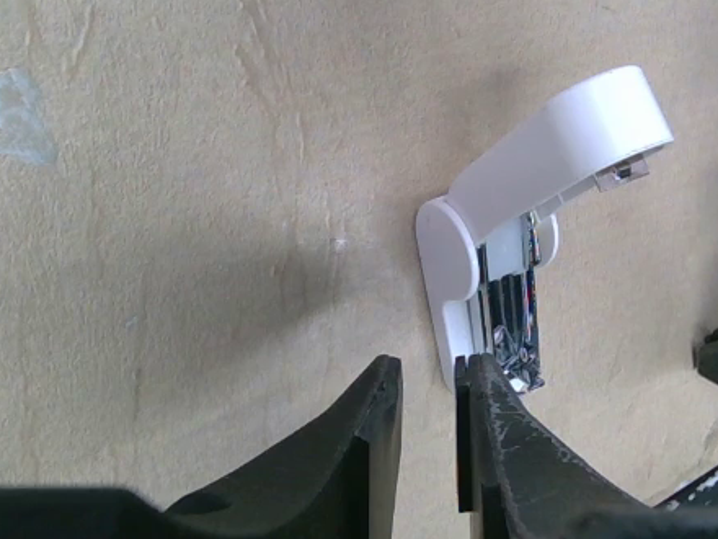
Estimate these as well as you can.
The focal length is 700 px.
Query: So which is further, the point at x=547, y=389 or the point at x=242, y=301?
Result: The point at x=547, y=389
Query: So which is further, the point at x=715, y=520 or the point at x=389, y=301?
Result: The point at x=389, y=301
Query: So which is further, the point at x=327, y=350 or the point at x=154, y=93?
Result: The point at x=327, y=350
